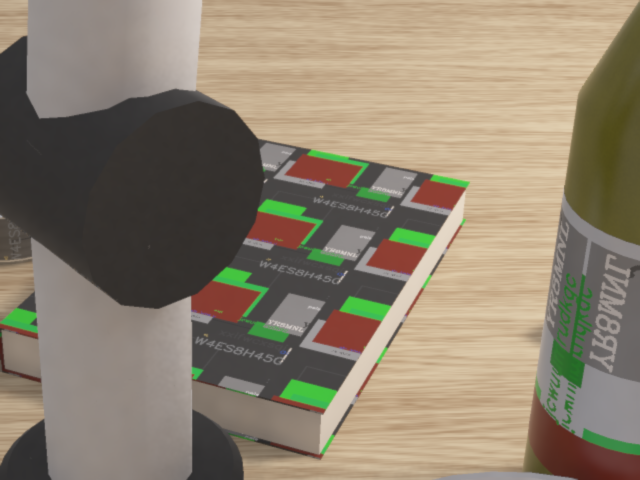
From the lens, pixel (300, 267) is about 67.5 cm away.
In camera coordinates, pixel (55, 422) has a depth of 48.9 cm.
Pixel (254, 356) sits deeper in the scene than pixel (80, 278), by 15.6 cm.
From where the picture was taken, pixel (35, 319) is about 62.5 cm away.
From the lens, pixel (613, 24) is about 107.3 cm away.
